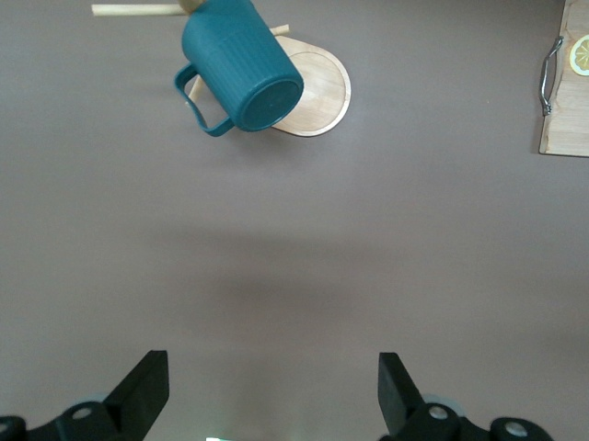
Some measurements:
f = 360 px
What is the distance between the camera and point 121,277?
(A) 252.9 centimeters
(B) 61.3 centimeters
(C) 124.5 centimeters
B
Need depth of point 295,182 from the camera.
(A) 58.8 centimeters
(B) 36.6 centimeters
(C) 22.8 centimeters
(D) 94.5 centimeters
A
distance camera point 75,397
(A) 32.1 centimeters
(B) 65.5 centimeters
B
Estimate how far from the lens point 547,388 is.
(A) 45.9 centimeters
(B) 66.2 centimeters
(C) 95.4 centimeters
B
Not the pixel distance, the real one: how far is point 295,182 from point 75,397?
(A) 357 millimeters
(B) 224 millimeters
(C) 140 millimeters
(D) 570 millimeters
D
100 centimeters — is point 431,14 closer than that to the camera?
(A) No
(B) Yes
B
